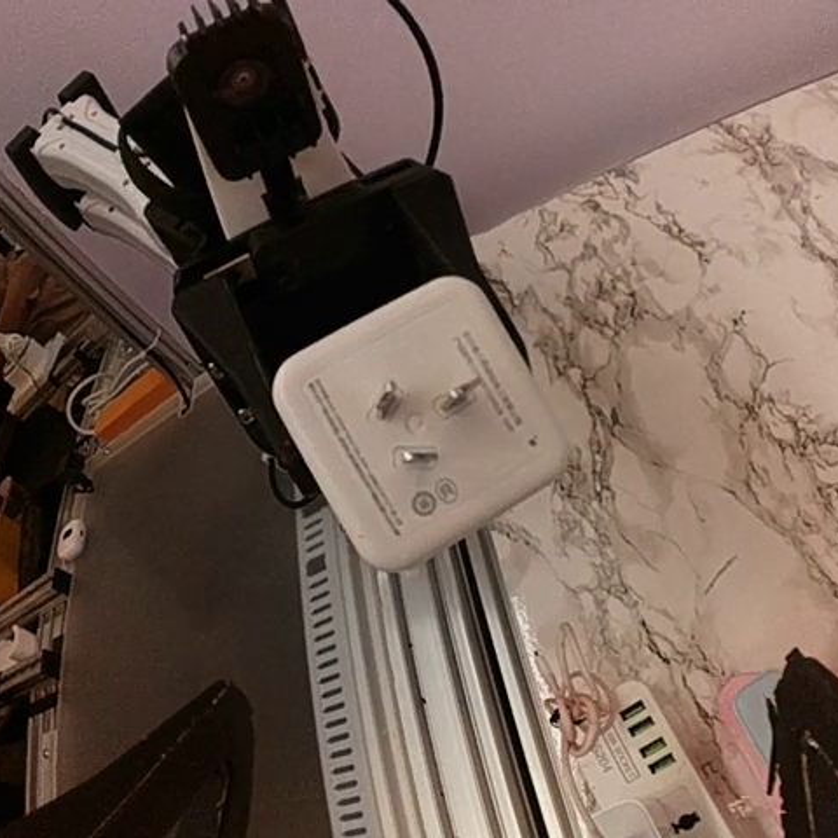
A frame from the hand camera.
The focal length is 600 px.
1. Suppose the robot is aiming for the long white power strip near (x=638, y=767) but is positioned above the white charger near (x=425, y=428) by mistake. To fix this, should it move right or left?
right
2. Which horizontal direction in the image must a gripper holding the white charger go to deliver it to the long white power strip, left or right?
right
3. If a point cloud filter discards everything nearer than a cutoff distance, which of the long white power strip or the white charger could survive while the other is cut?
the long white power strip
